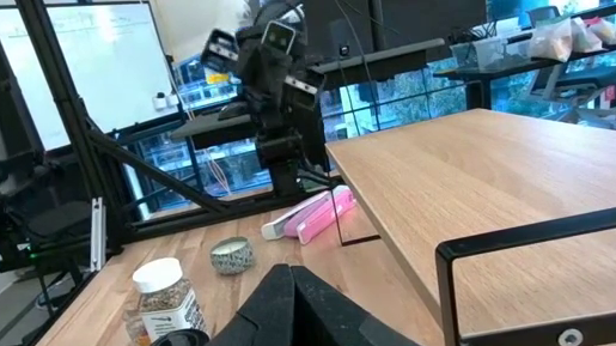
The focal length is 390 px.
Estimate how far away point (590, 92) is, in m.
1.900
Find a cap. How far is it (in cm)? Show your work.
Pixel: (158, 273)
Opposite edges: (134, 283), (179, 267)
Size in pixels = √((179 - 134)² + (283 - 267)²) = 48 px
True size ≈ 4.2 cm
Distance from the camera = focal length · true size / size in pixels = 390 · 4.2 / 48 = 34.1 cm
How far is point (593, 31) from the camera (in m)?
1.739
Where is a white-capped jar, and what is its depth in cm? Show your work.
Pixel: (169, 308)
Opposite edges: (139, 308), (192, 291)
Size in pixels = √((192 - 139)² + (308 - 291)²) = 56 px
True size ≈ 5.1 cm
Distance from the camera = focal length · true size / size in pixels = 390 · 5.1 / 56 = 35.5 cm
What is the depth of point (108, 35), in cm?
276.2
